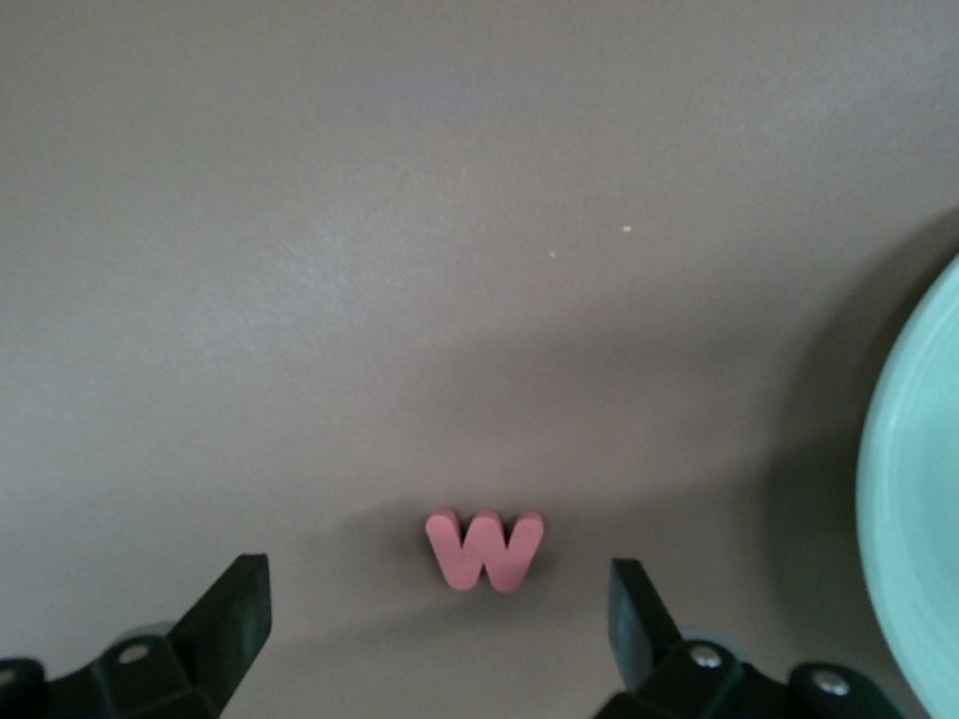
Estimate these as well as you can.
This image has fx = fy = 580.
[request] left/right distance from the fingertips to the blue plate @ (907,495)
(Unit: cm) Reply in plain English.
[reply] Laterally, the blue plate lies away from the gripper tips by 13.0 cm to the right.
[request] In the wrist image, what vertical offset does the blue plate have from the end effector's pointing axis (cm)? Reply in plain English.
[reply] Relative to where the jaws point in the wrist view, the blue plate is 2.2 cm up.
